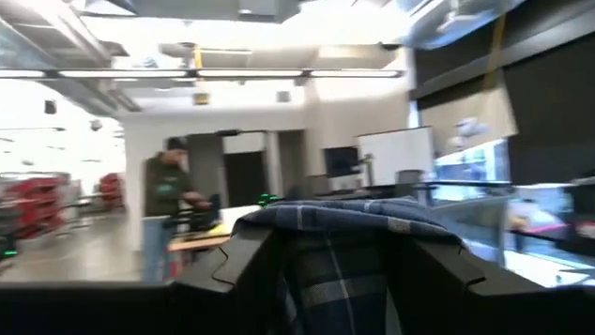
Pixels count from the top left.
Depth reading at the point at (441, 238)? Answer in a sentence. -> The photo places the point at (441, 238) at a depth of 2.8 inches.
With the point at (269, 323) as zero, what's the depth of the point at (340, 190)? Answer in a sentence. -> The front-to-back separation from the point at (269, 323) back to the point at (340, 190) is 155.7 inches.
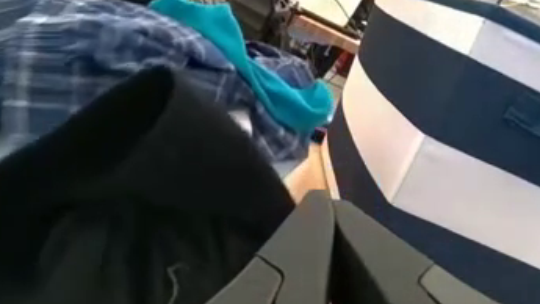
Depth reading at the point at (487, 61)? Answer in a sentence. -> The photo places the point at (487, 61) at a depth of 13.7 inches.
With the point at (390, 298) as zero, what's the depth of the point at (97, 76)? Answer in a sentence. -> The front-to-back separation from the point at (390, 298) back to the point at (97, 76) is 8.4 inches.
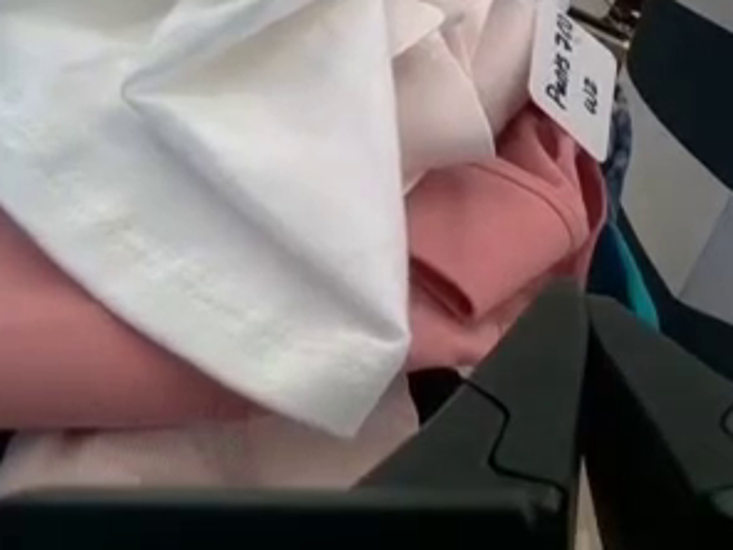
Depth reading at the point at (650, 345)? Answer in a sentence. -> The photo places the point at (650, 345) at a depth of 3.3 inches.
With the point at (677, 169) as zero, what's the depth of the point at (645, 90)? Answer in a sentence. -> The front-to-back separation from the point at (677, 169) back to the point at (645, 90) is 2.9 inches.
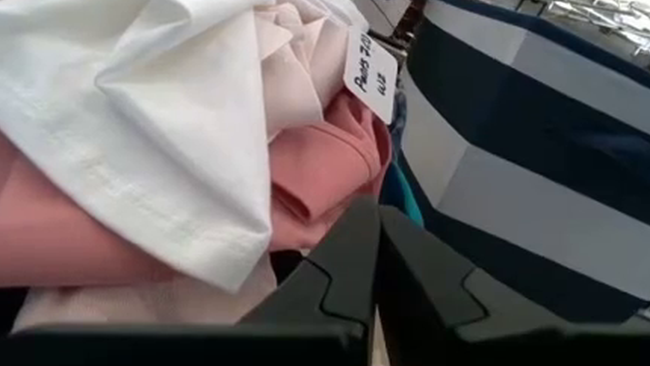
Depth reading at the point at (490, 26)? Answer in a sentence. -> The photo places the point at (490, 26) at a depth of 14.9 inches.
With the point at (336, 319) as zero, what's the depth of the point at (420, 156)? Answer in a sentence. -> The front-to-back separation from the point at (336, 319) back to the point at (420, 156) is 15.4 inches.
